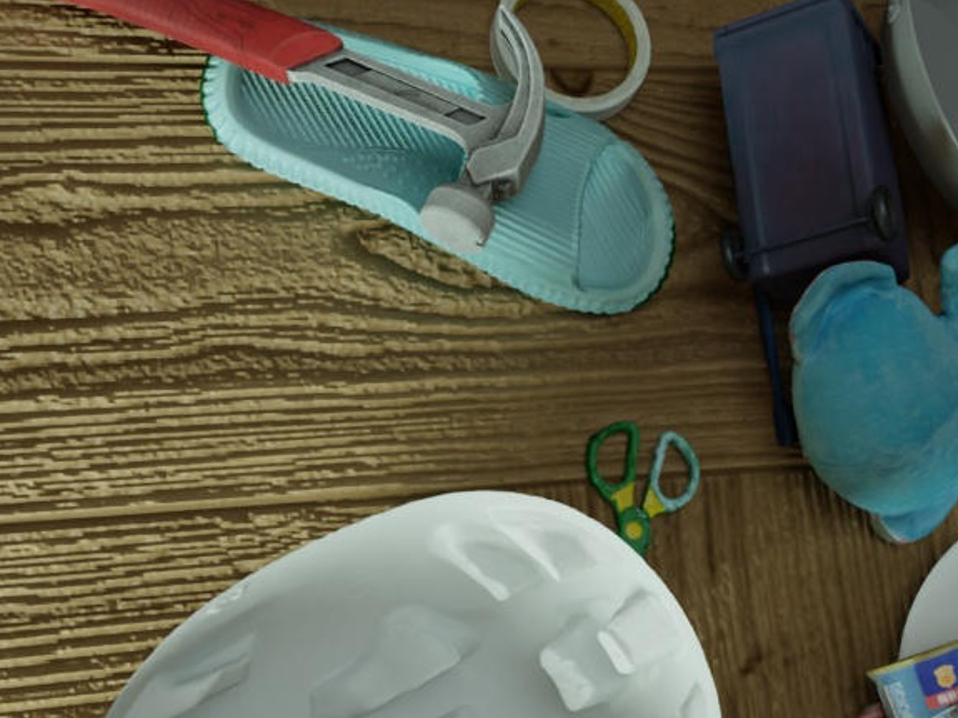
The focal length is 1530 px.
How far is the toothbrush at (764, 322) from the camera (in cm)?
90.3
